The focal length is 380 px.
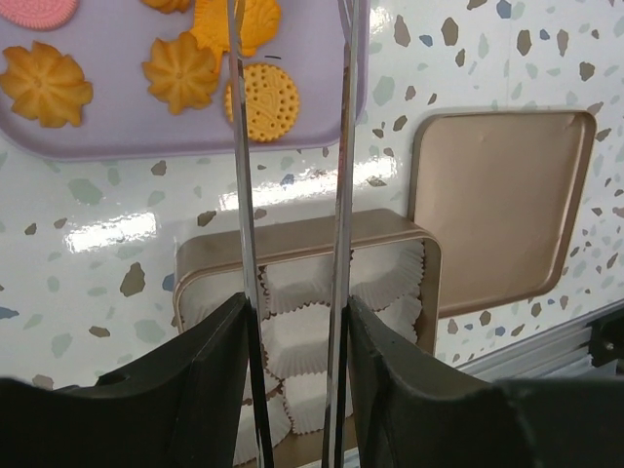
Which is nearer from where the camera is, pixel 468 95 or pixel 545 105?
pixel 468 95

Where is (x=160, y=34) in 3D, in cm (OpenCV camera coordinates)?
(-9.1, -11.7, 21.7)

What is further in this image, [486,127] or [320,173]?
[486,127]

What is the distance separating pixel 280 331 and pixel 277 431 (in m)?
0.084

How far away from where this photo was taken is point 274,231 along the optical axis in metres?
0.270

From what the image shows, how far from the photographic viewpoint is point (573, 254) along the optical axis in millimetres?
407

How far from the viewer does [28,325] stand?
0.250 meters

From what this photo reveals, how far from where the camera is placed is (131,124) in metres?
0.228

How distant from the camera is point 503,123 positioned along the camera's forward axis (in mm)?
318

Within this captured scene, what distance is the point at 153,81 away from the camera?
8.52 inches

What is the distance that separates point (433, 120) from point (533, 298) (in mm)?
246

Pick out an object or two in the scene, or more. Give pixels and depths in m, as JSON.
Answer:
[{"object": "tin", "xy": [302, 239], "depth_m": 0.256}]

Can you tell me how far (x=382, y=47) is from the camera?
26.5 centimetres

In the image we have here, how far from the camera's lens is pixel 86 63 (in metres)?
0.211

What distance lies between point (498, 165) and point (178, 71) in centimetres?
26.7

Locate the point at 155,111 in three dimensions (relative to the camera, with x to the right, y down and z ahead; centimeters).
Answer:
(-9.9, -7.6, 23.0)

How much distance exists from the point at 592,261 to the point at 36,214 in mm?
518
